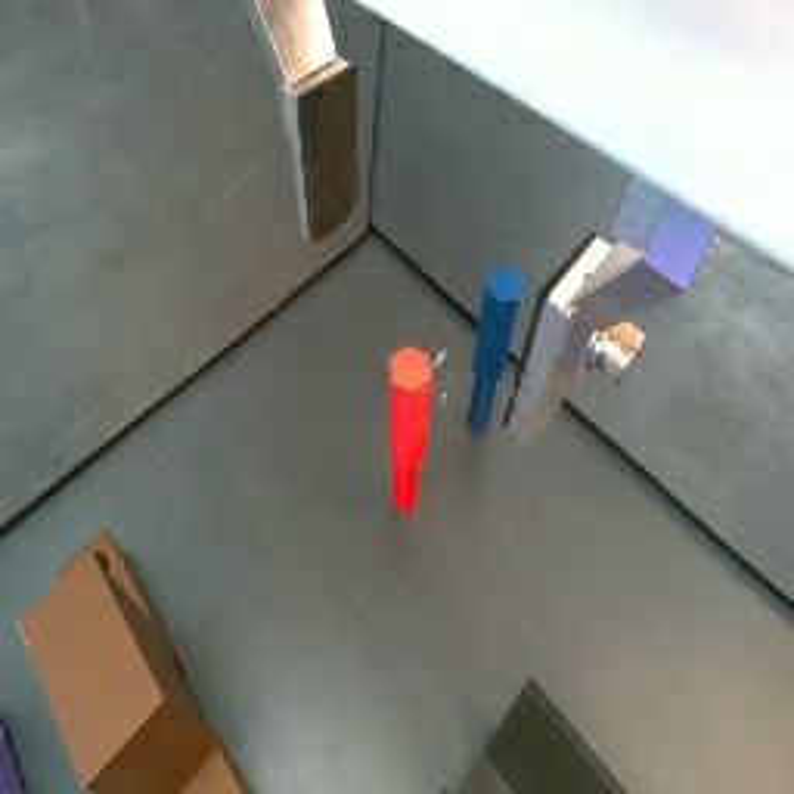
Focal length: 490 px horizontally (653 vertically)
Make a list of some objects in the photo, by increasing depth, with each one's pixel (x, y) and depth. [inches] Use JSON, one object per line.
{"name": "purple block", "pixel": [677, 246], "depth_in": 3.5}
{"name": "brown block", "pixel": [125, 711], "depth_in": 6.6}

